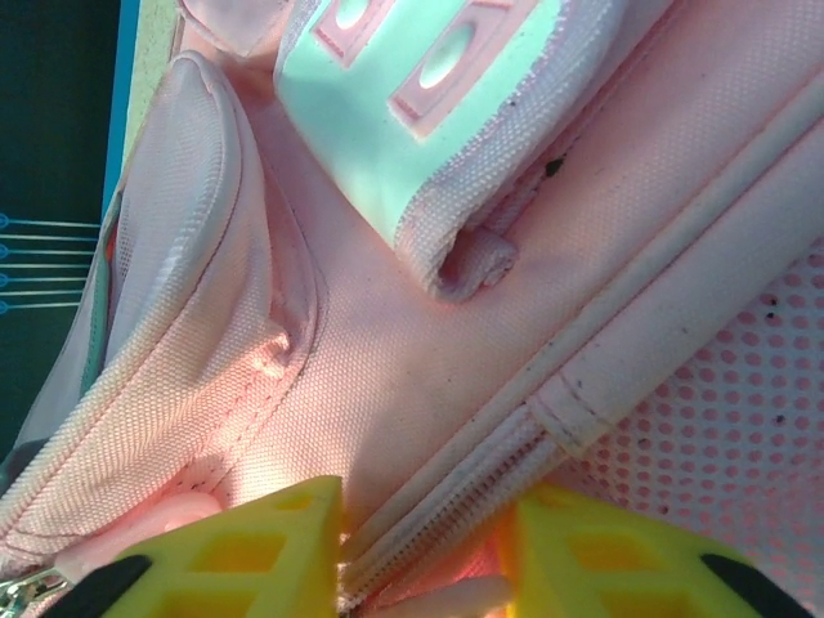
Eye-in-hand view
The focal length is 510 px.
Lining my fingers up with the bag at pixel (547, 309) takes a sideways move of 2 cm to the right.
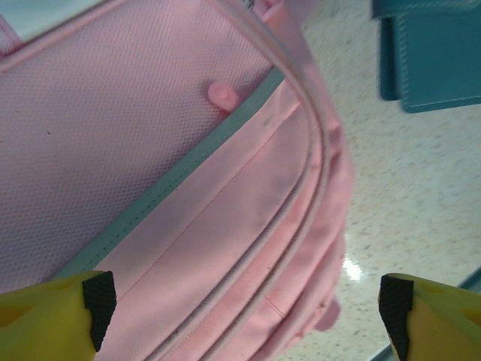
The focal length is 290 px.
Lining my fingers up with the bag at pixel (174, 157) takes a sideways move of 4 cm to the left.
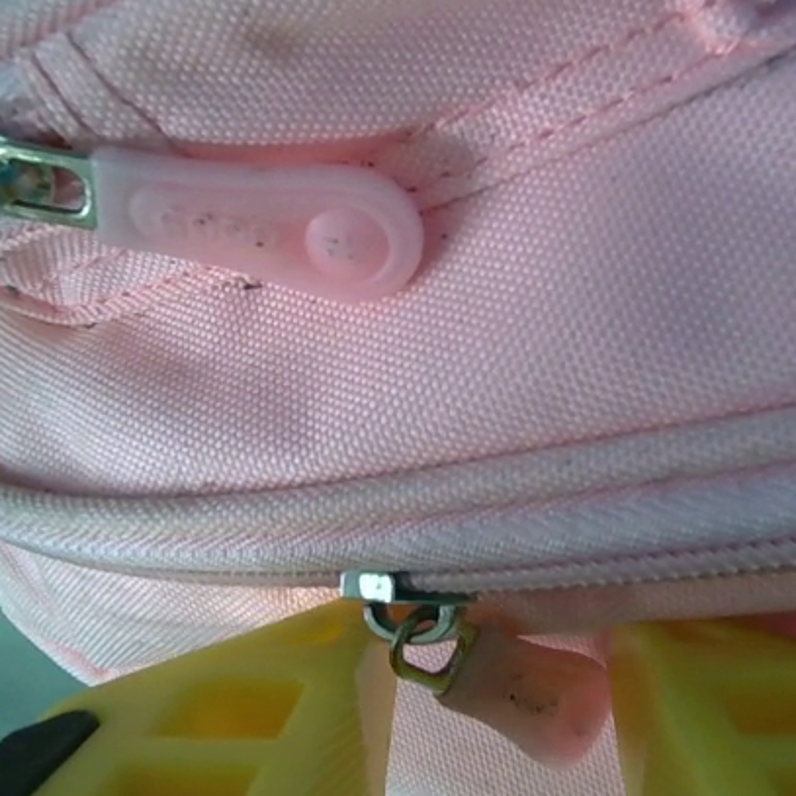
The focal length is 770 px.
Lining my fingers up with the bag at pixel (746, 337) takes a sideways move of 2 cm to the right.
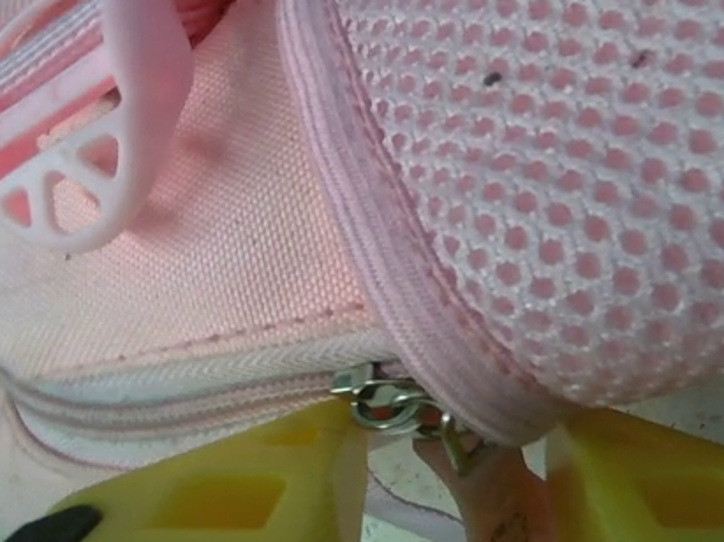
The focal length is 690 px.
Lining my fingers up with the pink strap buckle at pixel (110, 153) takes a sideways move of 5 cm to the left.
